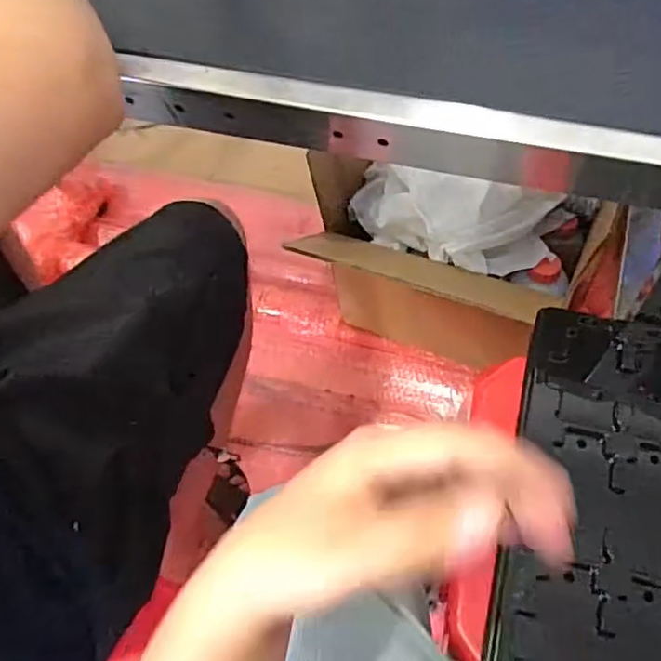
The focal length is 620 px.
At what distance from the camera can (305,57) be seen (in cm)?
91.1

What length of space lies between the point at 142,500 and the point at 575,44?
2.394ft

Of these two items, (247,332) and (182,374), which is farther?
(247,332)

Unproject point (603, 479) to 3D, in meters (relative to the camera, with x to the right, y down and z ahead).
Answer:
(0.236, 0.126, 0.515)

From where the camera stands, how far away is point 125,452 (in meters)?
0.564

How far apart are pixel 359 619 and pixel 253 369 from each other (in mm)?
737

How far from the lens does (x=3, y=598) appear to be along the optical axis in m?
0.452

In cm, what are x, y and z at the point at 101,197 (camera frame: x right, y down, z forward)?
(-46.8, -28.5, 135.6)

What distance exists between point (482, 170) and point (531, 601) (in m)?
0.329

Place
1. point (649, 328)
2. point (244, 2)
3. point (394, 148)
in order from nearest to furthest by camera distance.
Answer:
point (394, 148) < point (649, 328) < point (244, 2)

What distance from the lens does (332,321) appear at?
1133 mm

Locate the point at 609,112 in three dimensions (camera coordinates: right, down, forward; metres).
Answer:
(0.383, -0.299, 0.791)

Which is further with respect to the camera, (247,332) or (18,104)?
(247,332)

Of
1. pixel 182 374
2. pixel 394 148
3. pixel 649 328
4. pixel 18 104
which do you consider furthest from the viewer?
pixel 182 374

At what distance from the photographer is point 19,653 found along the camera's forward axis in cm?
46.3

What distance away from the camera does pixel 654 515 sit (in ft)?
1.638

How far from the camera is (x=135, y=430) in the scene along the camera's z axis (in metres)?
0.572

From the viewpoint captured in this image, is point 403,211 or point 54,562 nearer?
point 54,562

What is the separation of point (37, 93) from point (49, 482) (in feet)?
0.982

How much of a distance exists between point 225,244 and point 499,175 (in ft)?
1.233

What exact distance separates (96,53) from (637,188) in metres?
0.522

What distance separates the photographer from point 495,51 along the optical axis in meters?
0.823

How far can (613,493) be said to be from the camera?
1.678ft
